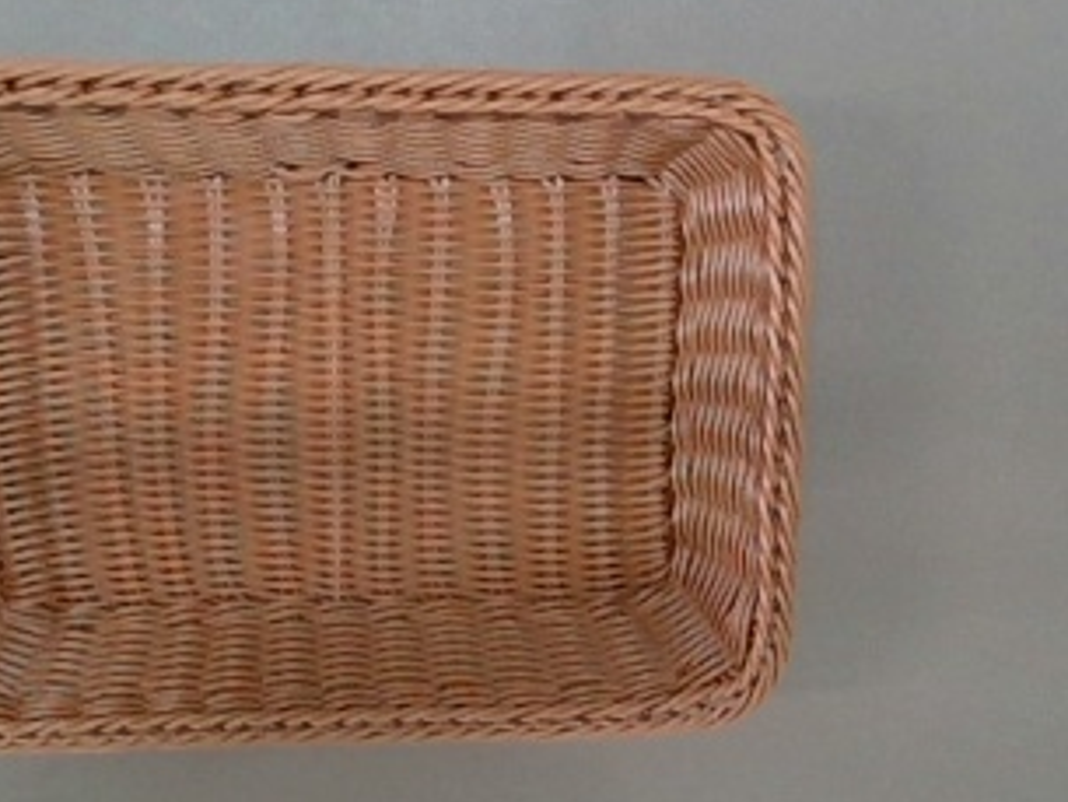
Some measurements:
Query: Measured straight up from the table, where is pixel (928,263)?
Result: roughly 0.000 metres
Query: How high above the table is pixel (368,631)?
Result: roughly 0.019 metres
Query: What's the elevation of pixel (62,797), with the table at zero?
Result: roughly 0.000 metres
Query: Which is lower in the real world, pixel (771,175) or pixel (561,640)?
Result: pixel (561,640)
